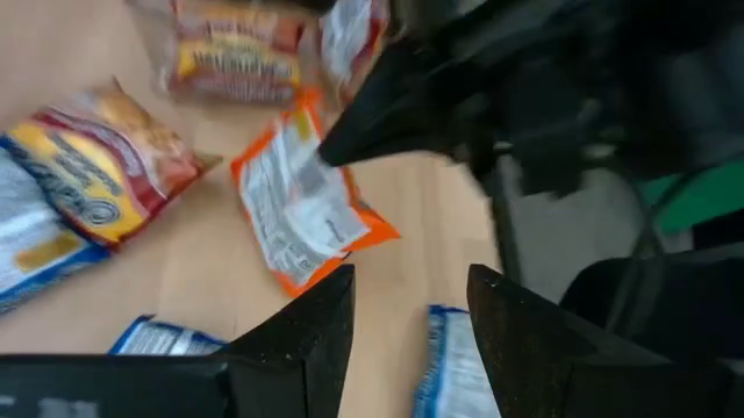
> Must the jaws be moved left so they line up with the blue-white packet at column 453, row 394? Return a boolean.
false
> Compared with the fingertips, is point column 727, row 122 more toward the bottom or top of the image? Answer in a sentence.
Point column 727, row 122 is nearer the top of the image than the fingertips.
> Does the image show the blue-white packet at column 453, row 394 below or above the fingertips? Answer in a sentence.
In the image, the blue-white packet at column 453, row 394 is below the fingertips.
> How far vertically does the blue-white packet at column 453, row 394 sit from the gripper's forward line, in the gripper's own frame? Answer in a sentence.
The up/down move of the end effector in its own frame that lines it up with the blue-white packet at column 453, row 394 is 18.5 cm down.
